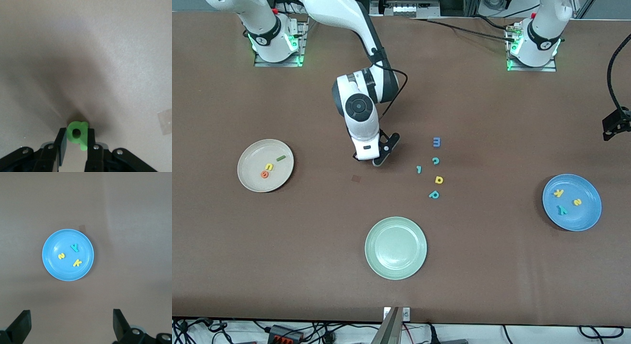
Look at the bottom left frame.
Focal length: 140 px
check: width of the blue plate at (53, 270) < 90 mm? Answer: no
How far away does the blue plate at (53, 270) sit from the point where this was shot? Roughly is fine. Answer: The blue plate at (53, 270) appears at a camera distance of 547 mm.
